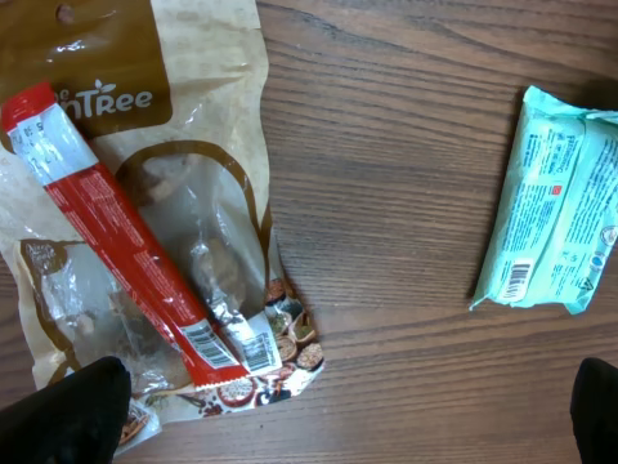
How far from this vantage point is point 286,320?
0.23m

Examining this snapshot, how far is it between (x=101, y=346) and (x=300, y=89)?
168 mm

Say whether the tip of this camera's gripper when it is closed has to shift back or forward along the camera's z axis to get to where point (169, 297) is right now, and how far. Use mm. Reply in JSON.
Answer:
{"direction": "forward", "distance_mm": 102}

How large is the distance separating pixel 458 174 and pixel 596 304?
151 mm

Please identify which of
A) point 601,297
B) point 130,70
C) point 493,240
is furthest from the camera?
point 601,297

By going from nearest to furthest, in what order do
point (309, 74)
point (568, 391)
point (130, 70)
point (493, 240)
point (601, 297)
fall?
point (568, 391) < point (130, 70) < point (309, 74) < point (493, 240) < point (601, 297)

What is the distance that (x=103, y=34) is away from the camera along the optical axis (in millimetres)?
184

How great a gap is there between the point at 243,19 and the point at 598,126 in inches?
7.25

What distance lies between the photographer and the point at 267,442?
0.29m

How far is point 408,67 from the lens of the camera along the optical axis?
0.684ft

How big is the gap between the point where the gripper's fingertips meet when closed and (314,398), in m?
0.20

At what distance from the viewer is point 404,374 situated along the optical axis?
0.28 meters

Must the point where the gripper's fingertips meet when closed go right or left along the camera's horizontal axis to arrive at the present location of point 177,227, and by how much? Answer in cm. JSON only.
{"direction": "left", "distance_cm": 6.8}

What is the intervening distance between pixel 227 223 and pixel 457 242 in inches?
5.37

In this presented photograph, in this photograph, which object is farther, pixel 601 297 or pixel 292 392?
pixel 601 297

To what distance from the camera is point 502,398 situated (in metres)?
0.30

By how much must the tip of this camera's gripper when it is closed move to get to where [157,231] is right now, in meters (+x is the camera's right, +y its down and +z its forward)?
(-0.076, -0.034, 0.102)

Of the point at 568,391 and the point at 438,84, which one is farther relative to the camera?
the point at 438,84

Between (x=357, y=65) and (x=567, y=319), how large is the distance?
0.23m

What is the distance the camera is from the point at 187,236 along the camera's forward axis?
200 mm

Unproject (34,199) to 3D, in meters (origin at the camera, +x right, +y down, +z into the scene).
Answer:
(-0.120, -0.014, 0.193)

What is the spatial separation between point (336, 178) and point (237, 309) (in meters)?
0.09

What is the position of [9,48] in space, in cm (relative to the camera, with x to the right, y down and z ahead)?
(-12.2, -7.5, 18.1)

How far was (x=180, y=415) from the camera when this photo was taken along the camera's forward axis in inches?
9.49

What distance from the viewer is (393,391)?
286 millimetres

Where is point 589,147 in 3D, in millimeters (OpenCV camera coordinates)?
(147, -44, 206)
